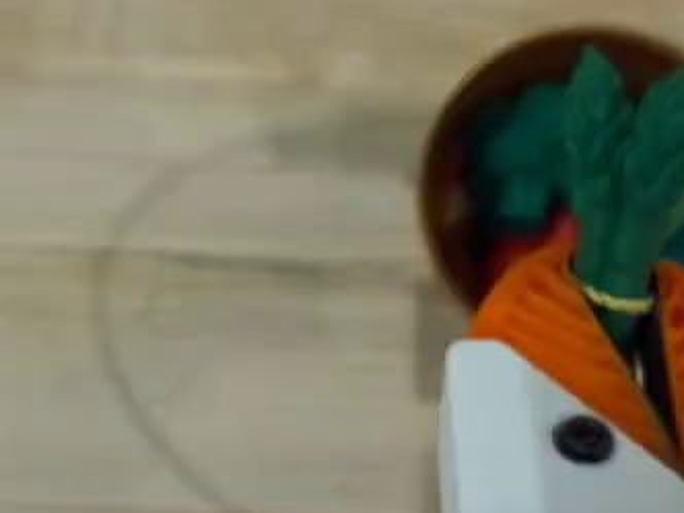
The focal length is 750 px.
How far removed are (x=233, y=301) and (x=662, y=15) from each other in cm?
26.5

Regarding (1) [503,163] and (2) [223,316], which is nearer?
(1) [503,163]

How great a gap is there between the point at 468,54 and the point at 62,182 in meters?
0.22

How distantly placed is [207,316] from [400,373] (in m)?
0.10

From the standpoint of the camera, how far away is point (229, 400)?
1.289 ft

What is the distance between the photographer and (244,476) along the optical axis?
1.276ft

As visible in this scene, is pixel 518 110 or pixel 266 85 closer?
pixel 518 110

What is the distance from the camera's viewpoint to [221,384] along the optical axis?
15.51 inches

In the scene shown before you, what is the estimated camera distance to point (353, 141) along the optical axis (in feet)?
1.28

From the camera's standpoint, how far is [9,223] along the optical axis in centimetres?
41.0

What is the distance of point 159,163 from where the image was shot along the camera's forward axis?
15.83 inches

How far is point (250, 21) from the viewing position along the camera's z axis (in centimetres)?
39.9

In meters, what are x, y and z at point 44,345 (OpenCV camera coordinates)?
(-0.152, 0.046, 0.406)

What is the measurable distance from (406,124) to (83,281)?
0.19 meters

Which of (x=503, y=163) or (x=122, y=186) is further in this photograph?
(x=122, y=186)

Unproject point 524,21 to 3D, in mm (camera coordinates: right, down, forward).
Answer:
(94, -121, 382)

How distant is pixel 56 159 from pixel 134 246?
0.06 m

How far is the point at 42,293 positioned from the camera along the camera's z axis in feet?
1.33

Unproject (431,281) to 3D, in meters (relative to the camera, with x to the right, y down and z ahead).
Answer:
(0.047, 0.013, 0.383)

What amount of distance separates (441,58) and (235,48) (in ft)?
0.35

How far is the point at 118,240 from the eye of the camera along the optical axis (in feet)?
1.32
